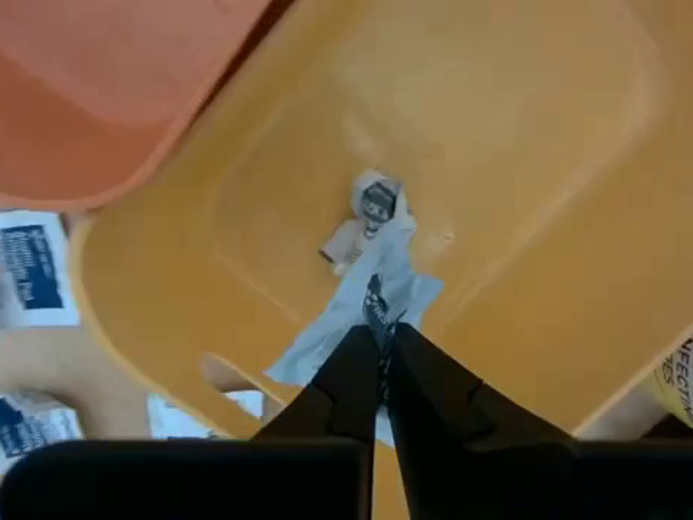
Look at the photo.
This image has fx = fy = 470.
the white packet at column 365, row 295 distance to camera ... 0.114 meters
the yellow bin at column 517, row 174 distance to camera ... 0.189 meters
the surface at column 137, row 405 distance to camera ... 0.205 meters
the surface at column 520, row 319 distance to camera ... 0.182 meters
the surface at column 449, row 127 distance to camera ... 0.181 meters
